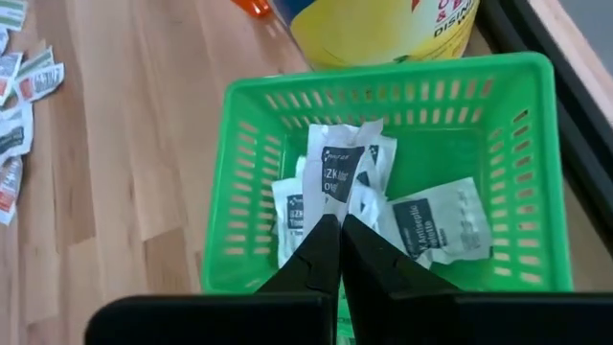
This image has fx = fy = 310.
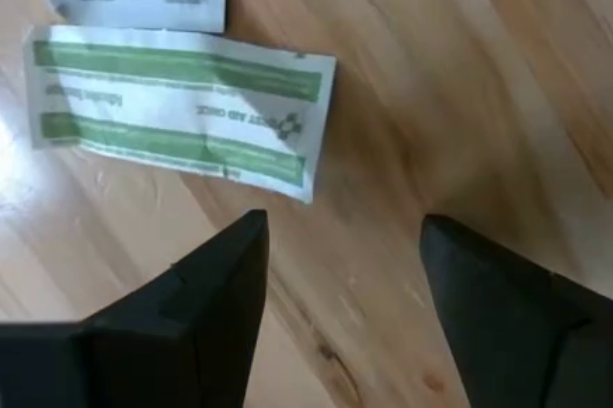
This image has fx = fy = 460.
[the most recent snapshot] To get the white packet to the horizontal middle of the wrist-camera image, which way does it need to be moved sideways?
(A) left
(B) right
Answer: (B) right
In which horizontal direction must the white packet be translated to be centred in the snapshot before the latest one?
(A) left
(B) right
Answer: (A) left
